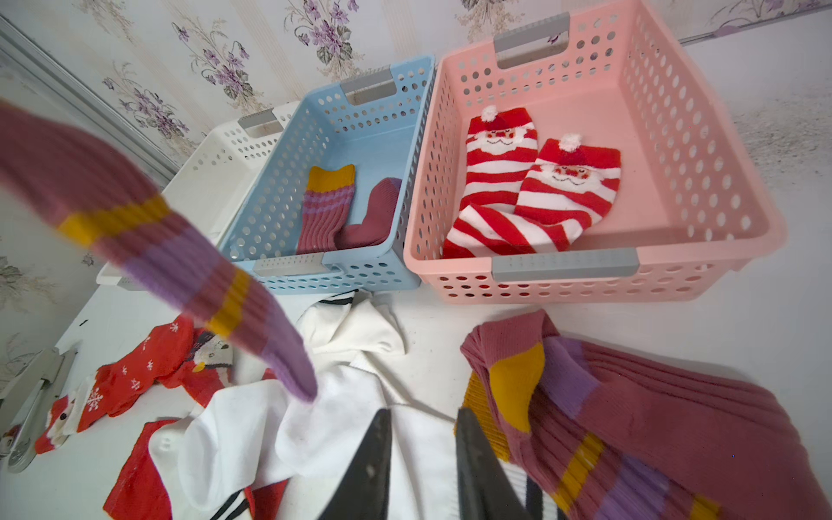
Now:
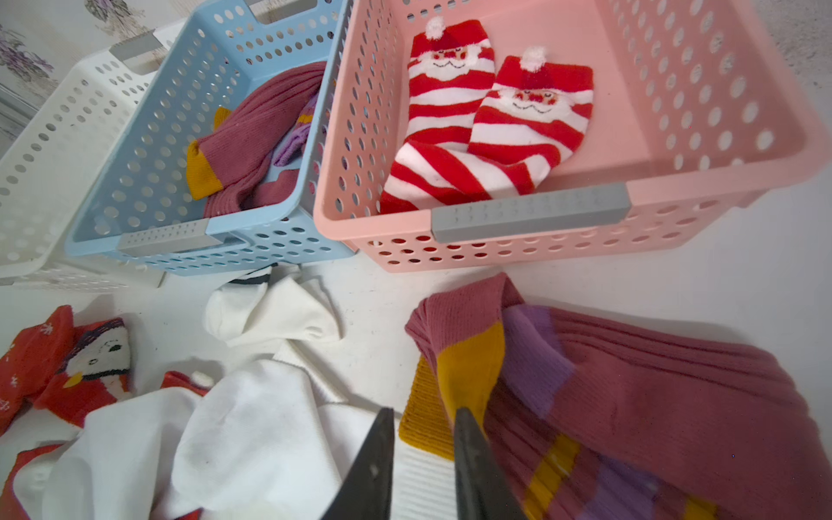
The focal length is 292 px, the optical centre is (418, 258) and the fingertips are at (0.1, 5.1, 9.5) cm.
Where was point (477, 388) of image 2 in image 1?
[520, 397]
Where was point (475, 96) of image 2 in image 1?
[521, 168]
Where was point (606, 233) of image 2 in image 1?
[627, 283]
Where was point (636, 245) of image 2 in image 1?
[654, 295]
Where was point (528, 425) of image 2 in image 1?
[562, 426]
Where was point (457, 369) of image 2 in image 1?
[507, 376]
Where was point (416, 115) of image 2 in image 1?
[472, 180]
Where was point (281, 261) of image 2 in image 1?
[361, 288]
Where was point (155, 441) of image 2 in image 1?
[262, 419]
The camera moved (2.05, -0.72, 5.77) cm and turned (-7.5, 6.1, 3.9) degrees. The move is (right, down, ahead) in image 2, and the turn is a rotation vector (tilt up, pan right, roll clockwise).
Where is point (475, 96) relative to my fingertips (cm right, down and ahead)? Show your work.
Same point in image 1: (521, 168)
Lens distortion: small, but non-square pixels can throw off triangulation
Depth ~ 25.7 cm
Right of the camera ~ 5.0 cm
Down from the camera ~ -13.3 cm
From the fingertips = (right, down, depth) - fingertips = (5.0, -13.3, 25.7) - (0.1, 5.1, 9.5) = (4.9, -18.4, 16.2) cm
Between the fingers? no
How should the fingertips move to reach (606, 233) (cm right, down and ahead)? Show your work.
Same point in image 1: (627, 283)
Lens distortion: small
With the camera's turn undone = (627, 283) rotated by (7.5, -6.1, -3.9) degrees = (583, 232)
Disparity in x = 583 - 606 = -23 px
Pixels from centre = 583 - 418 = 165 px
Depth = (focal length * move right - pixels from centre * move ahead) / disparity = (292 * 2.05 - 165 * 5.77) / (-23) = (598.6 - 952.05) / (-23) = -353.45 / (-23) = 15.4 cm
Right of the camera = (x - centre x) * depth / focal length = (606 - 418) * 15.4 / 292 = 9.9 cm
Down from the camera = (y - centre y) * depth / focal length = (233 - 258) * 15.4 / 292 = -1.3 cm
From the fingertips = (right, down, depth) - fingertips = (9.9, -1.3, 15.4) - (0.1, 5.1, 9.5) = (9.8, -6.4, 5.9) cm
Between the fingers? no
